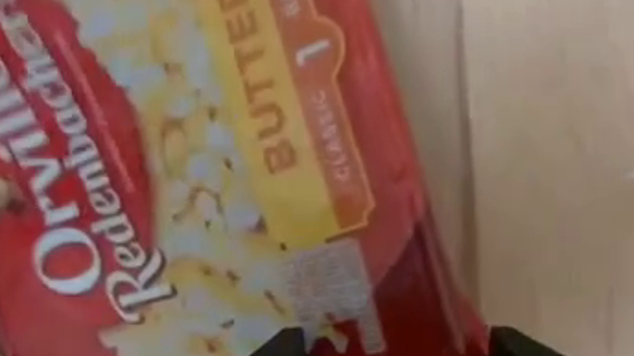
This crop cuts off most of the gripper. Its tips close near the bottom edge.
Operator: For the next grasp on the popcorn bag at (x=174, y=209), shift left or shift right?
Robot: left
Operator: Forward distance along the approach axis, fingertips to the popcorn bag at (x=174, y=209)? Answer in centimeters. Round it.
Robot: 1
